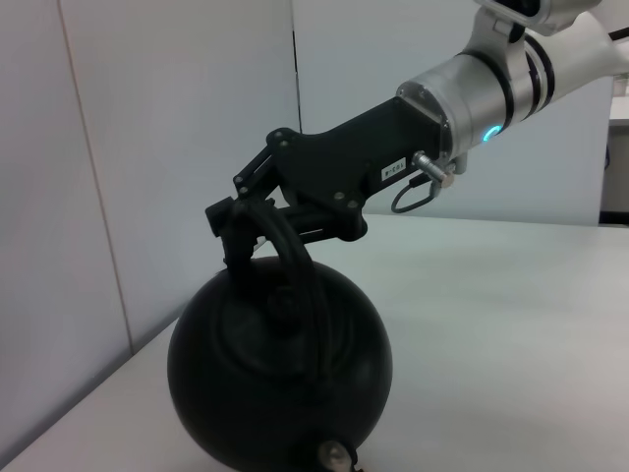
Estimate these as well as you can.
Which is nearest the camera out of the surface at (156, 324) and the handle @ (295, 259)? handle @ (295, 259)
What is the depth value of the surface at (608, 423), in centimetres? 41.9
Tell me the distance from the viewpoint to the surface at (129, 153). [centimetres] 54.2
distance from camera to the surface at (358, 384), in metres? 0.311
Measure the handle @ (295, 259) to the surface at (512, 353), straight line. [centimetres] 29.7
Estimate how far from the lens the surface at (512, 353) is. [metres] 0.506
